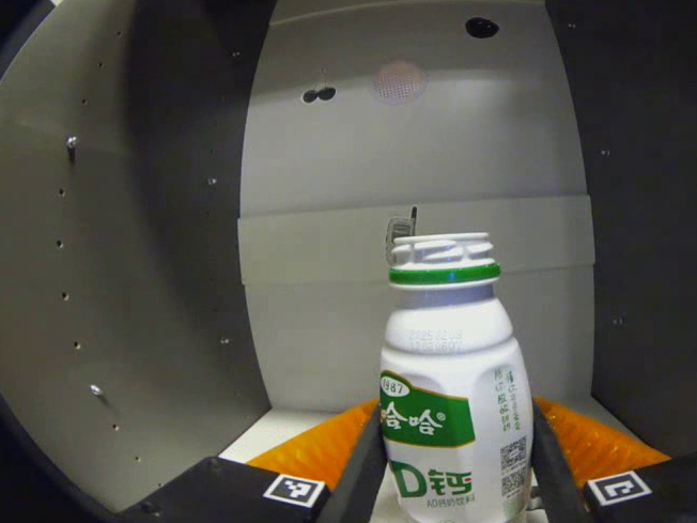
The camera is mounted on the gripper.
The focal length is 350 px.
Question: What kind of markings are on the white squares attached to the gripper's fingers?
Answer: Each white square has a black, blocky pattern like a printed visual tracking marker.

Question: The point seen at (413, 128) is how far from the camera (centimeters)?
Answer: About 30.8 centimetres.

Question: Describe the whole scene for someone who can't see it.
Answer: A gripper with orange and black fingers is at a white plastic bottle that has a green label with Chinese writing and no cap on top. Behind it is a pale, mostly bare interior with dark side panels, small holes and a few screws. The wide-angle view makes the straight edges look curved.

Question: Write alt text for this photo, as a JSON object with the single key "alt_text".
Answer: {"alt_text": "An uncapped white bottle with a green label between the orange and black fingers of a gripper, inside a pale space with dark side panels."}

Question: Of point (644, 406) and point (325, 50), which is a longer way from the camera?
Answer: Point (325, 50).

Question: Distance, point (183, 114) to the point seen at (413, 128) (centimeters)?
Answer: About 22.1 centimetres.

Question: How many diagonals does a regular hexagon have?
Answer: A regular hexagon has nine diagonals.

